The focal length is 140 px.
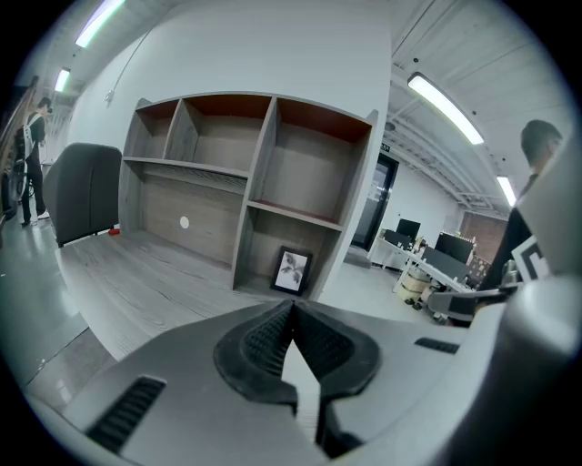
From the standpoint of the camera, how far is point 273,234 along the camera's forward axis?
475 millimetres

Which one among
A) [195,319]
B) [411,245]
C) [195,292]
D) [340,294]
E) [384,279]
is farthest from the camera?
[384,279]

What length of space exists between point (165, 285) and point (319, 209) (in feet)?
1.721

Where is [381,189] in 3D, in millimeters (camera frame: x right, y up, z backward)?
(2277, 1077, -2945)

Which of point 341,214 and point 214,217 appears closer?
point 341,214

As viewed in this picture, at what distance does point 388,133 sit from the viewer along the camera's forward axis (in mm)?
1861

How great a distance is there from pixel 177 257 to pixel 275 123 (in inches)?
22.38

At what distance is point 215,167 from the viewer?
0.300m

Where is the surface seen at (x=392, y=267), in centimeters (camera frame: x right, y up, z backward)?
(273.3, -89.9, -309.5)

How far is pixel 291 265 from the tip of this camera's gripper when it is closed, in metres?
0.359

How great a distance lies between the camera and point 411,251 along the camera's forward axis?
2072 millimetres

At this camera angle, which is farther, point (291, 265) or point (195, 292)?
point (291, 265)

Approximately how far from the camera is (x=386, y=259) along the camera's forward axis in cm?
303.3

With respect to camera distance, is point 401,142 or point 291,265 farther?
point 401,142

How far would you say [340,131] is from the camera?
333 mm

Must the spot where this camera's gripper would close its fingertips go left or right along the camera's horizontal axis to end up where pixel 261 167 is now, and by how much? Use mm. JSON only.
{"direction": "left", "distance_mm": 82}

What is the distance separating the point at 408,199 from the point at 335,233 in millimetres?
3822

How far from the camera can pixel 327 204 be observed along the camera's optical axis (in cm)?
43.4

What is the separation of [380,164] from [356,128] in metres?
3.521

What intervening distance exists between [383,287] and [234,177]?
295.8cm

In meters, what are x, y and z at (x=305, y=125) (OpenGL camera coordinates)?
(0.049, 0.335, -0.360)

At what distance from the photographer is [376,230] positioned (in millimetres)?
3015

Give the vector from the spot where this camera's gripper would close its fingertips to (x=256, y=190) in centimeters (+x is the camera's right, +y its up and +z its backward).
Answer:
(-9.8, 17.2, -25.6)

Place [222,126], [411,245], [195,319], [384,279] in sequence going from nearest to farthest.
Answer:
[195,319], [222,126], [411,245], [384,279]

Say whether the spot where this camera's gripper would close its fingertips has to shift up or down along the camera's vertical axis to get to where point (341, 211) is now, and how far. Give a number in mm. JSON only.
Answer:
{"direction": "up", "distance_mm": 113}

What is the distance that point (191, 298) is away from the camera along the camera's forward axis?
0.301 m

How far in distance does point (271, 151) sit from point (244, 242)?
11.15 inches
